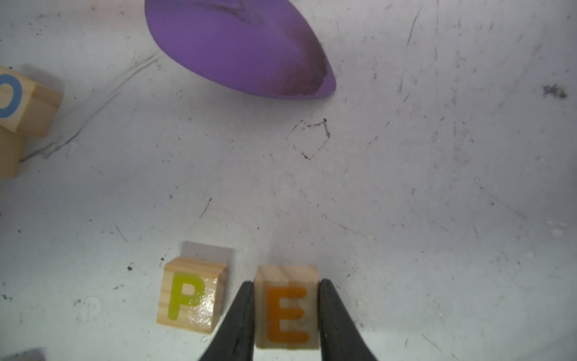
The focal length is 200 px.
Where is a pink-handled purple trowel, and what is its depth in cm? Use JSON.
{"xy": [249, 44], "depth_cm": 10.2}
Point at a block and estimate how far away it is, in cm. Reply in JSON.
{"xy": [193, 279], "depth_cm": 10.6}
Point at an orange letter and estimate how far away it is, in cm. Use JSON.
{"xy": [277, 313], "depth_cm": 8.7}
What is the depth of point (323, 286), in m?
0.087
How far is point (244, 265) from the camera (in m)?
0.118
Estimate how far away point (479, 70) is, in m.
0.115
